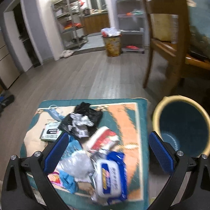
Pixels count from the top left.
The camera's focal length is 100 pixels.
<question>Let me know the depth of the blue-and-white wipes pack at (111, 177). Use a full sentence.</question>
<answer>In this image, the depth of the blue-and-white wipes pack at (111, 177) is roughly 184 mm.</answer>
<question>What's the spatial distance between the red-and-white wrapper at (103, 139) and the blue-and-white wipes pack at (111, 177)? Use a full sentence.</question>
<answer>The direct distance between the red-and-white wrapper at (103, 139) and the blue-and-white wipes pack at (111, 177) works out to 118 mm.</answer>
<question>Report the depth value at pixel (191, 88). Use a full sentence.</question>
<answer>From the lens, pixel (191, 88) is about 659 mm away.</answer>
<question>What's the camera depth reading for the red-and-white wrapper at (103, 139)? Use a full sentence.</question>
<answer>From where the picture was taken, the red-and-white wrapper at (103, 139) is about 277 mm away.</answer>
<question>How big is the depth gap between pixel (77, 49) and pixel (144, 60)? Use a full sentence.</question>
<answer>Pixel (77, 49) is more remote from the camera than pixel (144, 60) by 699 mm.</answer>
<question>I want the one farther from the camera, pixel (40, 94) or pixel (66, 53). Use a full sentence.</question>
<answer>In this photo, of pixel (40, 94) and pixel (66, 53), the more distant one is pixel (66, 53).</answer>
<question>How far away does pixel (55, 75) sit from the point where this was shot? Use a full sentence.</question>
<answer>From the look of it, pixel (55, 75) is 1175 mm from the camera.</answer>
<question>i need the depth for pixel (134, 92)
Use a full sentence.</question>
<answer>Pixel (134, 92) appears at a camera distance of 735 mm.</answer>
